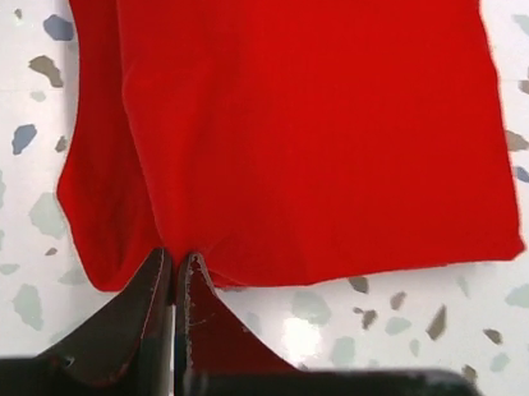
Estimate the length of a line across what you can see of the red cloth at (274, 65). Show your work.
Actual span ~ 20.0 cm
Opposite edges: (81, 85), (487, 45)
Span in pixels = sqrt((487 - 81)**2 + (85 - 45)**2) = 408 px
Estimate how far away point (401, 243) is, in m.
0.22
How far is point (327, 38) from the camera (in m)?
0.21
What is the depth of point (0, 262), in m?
0.23
